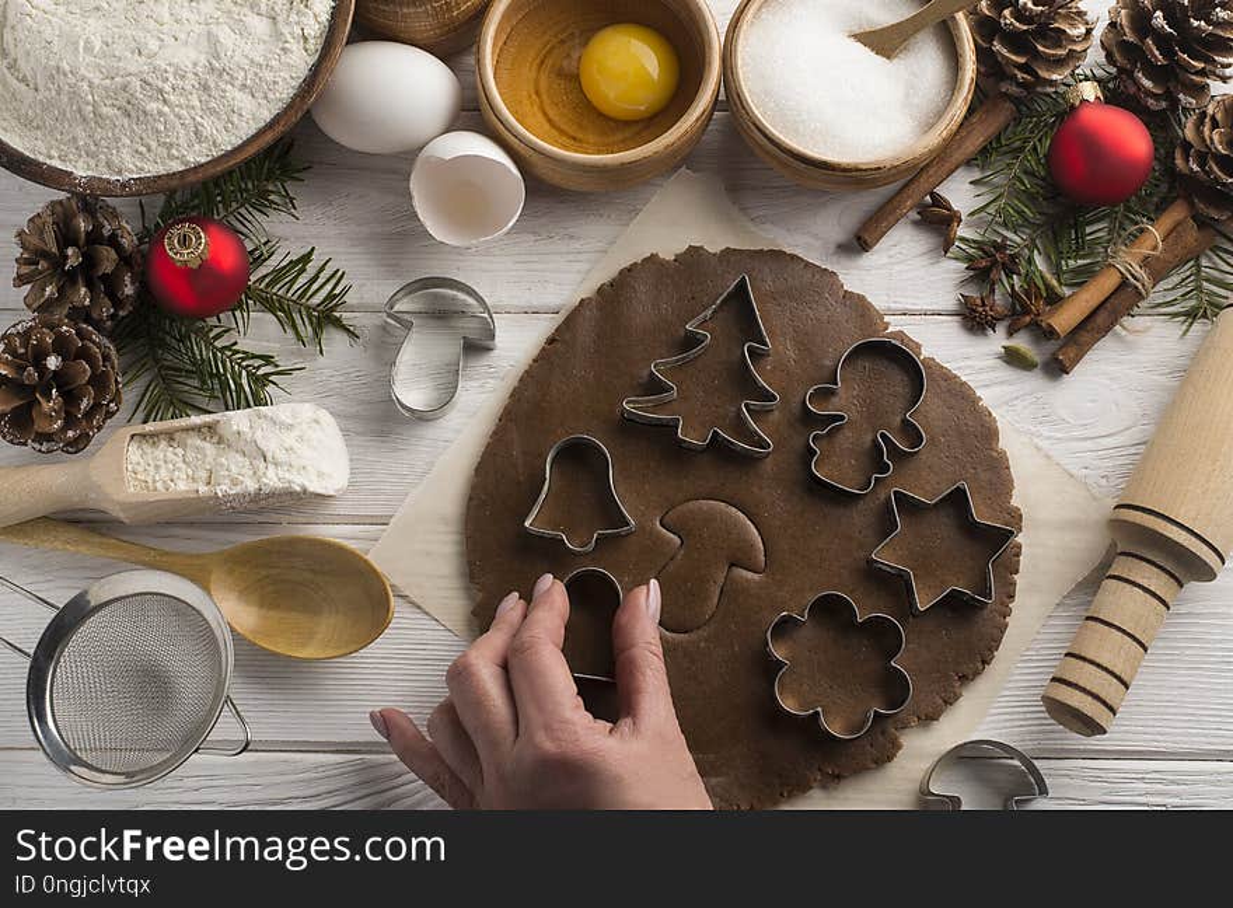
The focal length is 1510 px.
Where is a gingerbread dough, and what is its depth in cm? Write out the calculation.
Position in the image: (753, 488)
Edges: (576, 307), (925, 719)
Apparent span = sqrt((925 - 576)**2 + (719 - 307)**2) = 540 px
True span ~ 21.0 cm
Distance = focal length * true span / apparent span = 1510 * 21.0 / 540 = 58.7 cm
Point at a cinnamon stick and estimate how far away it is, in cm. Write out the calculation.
Position in the image: (1130, 296)
Edges: (1057, 365), (1212, 227)
Apparent span = sqrt((1212 - 1057)**2 + (365 - 227)**2) = 208 px
True span ~ 8.2 cm
Distance = focal length * true span / apparent span = 1510 * 8.2 / 208 = 59.5 cm
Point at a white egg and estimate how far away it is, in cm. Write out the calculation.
Position in the image: (387, 98)
Edges: (313, 105), (461, 90)
Apparent span = sqrt((461 - 313)**2 + (105 - 90)**2) = 149 px
True span ~ 5.6 cm
Distance = focal length * true span / apparent span = 1510 * 5.6 / 149 = 56.8 cm
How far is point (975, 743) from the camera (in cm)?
57.5
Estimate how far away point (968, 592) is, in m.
0.576
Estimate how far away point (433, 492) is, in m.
0.591
